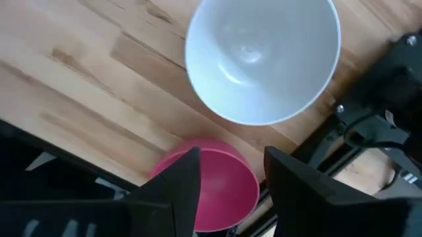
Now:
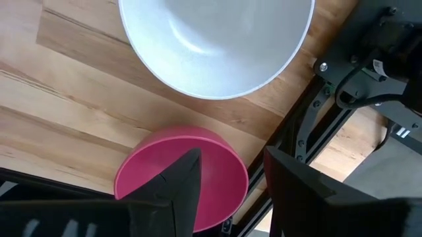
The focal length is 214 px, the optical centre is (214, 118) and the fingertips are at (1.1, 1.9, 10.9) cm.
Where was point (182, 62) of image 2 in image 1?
[222, 89]
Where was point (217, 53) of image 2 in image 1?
[252, 86]
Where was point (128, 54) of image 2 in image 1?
[179, 74]
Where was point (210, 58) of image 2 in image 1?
[245, 88]
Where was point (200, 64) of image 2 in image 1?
[235, 91]
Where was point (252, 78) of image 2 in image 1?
[278, 111]
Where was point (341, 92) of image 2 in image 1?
[352, 132]
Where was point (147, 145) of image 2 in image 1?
[180, 151]
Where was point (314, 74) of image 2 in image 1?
[331, 113]
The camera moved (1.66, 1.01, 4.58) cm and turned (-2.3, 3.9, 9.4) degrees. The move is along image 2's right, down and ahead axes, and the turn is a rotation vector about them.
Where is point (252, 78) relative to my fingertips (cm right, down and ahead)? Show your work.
Same point in image 1: (278, 111)
Lens distortion: small
Without the rotation = (278, 111) rotated by (2.3, -3.9, -9.4) degrees = (260, 94)
Disparity in y = 94 − 78 = 16 px
Pixels from centre = 94 − 118 = -24 px
Depth = (focal length × move down − pixels from centre × move ahead) / disparity = (214 × 1.01 − (-24) × 4.58) / 16 = (216.14 − (-109.92)) / 16 = 326.06 / 16 = 20.4 cm
Right of the camera = (x − centre x) × depth / focal length = (252 − 214) × 20.4 / 214 = 3.6 cm
Down from the camera = (y − centre y) × depth / focal length = (78 − 118) × 20.4 / 214 = -3.8 cm
Offset = (right, down, depth) − fingertips = (3.6, -3.8, 20.4) − (1.1, 1.9, 10.9) = (2.5, -5.7, 9.5) cm
If I closed now, would that point be between the fingertips? no
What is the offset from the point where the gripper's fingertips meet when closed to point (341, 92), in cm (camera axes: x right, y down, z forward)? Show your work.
Same point in image 1: (352, 132)
Lens distortion: small
Without the rotation = (352, 132) rotated by (2.3, -3.9, -9.4) degrees = (332, 102)
Disparity in y = 102 − 92 = 10 px
Pixels from centre = 102 − 118 = -16 px
Depth = (focal length × move down − pixels from centre × move ahead) / disparity = (214 × 1.01 − (-16) × 4.58) / 10 = (216.14 − (-73.28)) / 10 = 289.42 / 10 = 28.9 cm
Right of the camera ≈ 17.3 cm
Down from the camera ≈ -3.6 cm
Offset = (right, down, depth) − fingertips = (17.3, -3.6, 28.9) − (1.1, 1.9, 10.9) = (16.2, -5.5, 18.0) cm
If I closed now, would that point be between the fingertips? no
